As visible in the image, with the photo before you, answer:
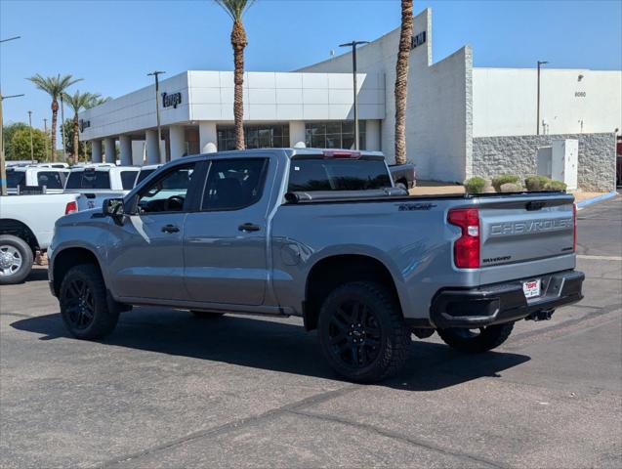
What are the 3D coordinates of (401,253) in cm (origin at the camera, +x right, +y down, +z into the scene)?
(72, 15, 583)

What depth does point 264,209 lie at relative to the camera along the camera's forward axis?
679 cm

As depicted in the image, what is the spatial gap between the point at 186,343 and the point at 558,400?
4123 mm

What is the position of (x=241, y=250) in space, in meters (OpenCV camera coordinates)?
(-0.65, 0.15, 6.86)

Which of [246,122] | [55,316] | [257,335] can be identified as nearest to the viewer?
[257,335]

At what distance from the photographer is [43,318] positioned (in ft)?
32.8

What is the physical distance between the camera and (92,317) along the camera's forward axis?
828cm

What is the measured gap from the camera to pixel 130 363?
23.9 feet

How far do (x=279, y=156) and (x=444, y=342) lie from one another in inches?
110

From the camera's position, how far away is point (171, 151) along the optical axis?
55594 mm

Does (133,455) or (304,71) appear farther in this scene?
(304,71)

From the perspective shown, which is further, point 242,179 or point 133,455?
point 242,179

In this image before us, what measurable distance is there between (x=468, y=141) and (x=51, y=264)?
30977 mm

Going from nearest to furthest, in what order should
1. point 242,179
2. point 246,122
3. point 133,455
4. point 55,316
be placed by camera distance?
point 133,455
point 242,179
point 55,316
point 246,122

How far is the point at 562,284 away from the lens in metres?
6.25

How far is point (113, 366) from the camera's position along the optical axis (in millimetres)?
7168

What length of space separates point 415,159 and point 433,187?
7.38 m

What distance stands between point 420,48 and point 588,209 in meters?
17.7

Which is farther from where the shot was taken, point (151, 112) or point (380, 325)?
point (151, 112)

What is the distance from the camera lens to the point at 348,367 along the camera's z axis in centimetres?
630

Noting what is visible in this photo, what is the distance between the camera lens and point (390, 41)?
48.4 m

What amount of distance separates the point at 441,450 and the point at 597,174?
111ft

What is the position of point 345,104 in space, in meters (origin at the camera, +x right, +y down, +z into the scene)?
(2.43, -9.25, 51.97)
